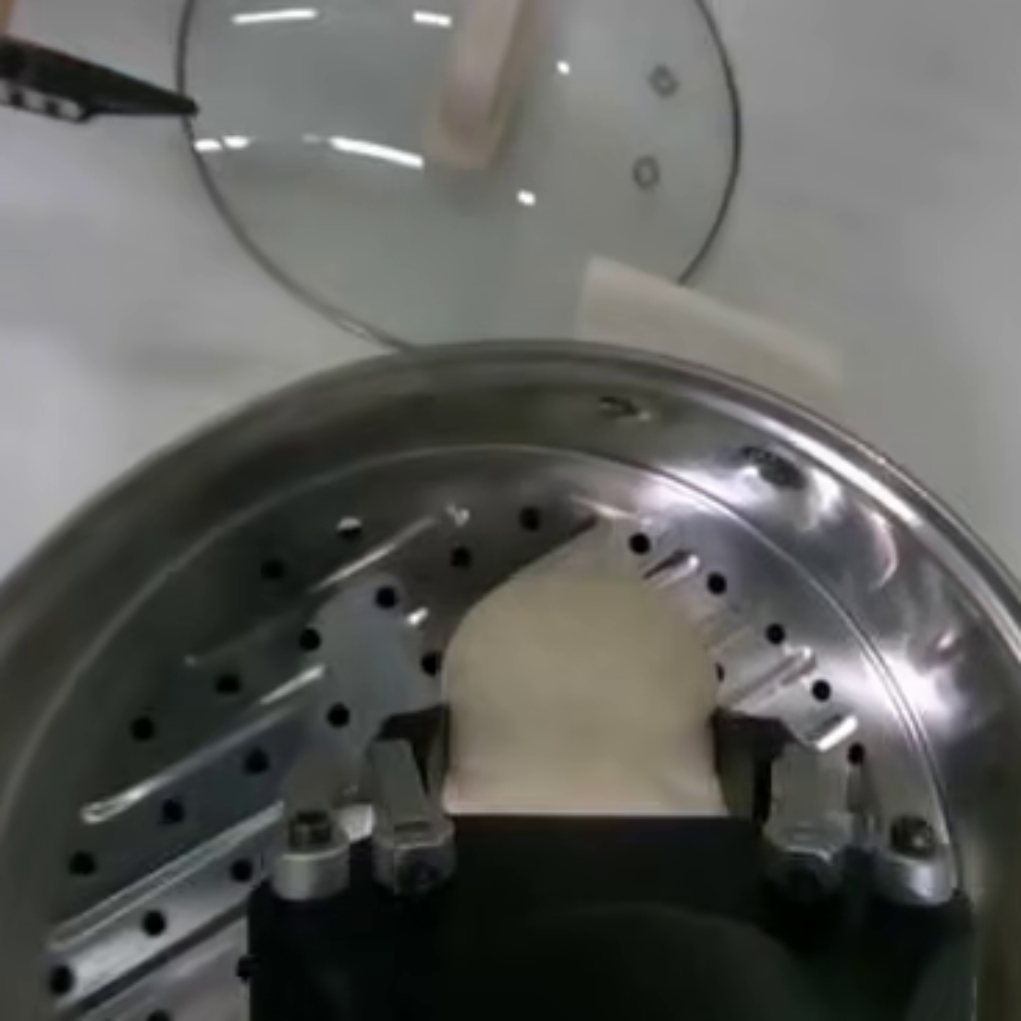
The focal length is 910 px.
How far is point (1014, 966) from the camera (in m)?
0.240
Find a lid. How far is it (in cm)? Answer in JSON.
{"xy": [436, 251], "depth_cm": 43.5}
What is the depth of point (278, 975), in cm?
12.9
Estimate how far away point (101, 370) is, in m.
0.404
